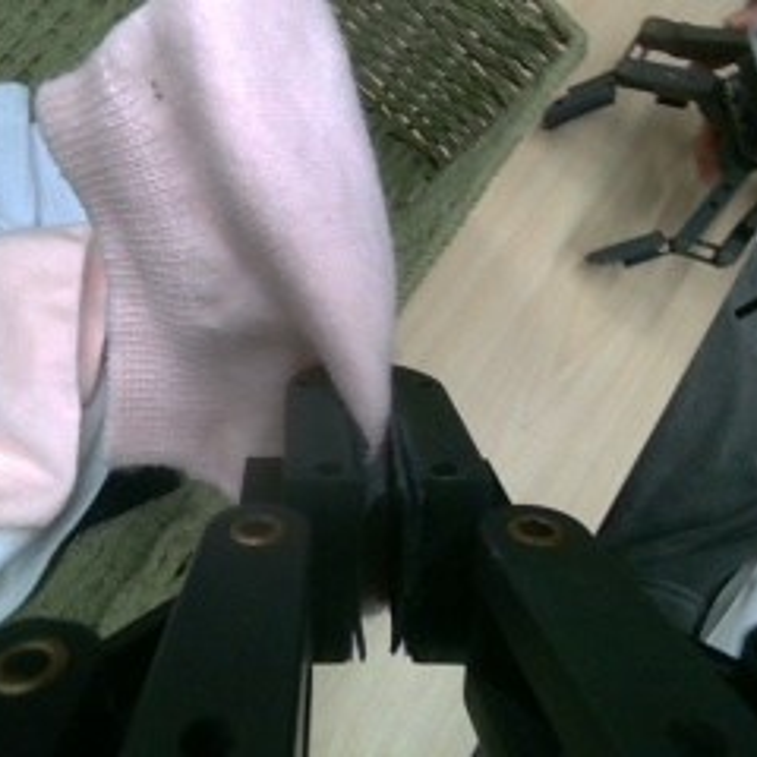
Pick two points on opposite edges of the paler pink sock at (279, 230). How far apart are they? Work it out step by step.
True size ≈ 4.5 cm
Edges: (104, 268), (382, 209)
Apparent size = √((382 − 104)² + (268 − 209)²) = 284 px
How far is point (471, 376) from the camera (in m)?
0.360
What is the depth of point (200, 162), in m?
0.094
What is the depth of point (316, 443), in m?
0.087
